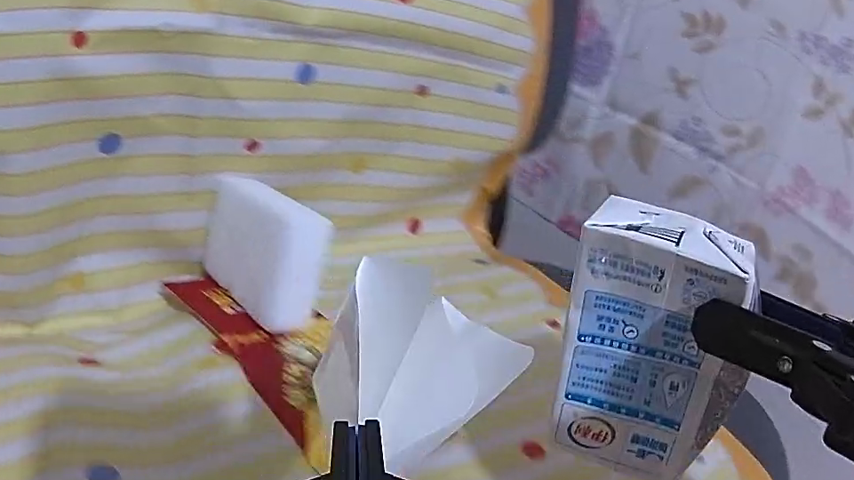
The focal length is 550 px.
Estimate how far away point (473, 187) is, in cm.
49.2
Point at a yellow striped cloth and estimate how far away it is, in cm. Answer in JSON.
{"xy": [53, 9], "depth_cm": 23.5}
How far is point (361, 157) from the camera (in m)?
0.407
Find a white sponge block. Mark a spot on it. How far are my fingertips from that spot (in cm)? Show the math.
Where the fingertips would meet: at (350, 447), depth: about 13.1 cm
White sponge block: at (266, 250), depth: about 31.5 cm
Ahead = object depth - fingertip depth = 31.5 - 13.1 = 18.4 cm
Right of the fingertips: about -4.9 cm
Down from the fingertips: about -6.6 cm
Total distance = sqrt(ahead^2 + right^2 + down^2) = sqrt(18.4^2 + (-4.9)^2 + (-6.6)^2) = 20.2 cm
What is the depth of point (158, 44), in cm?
27.9
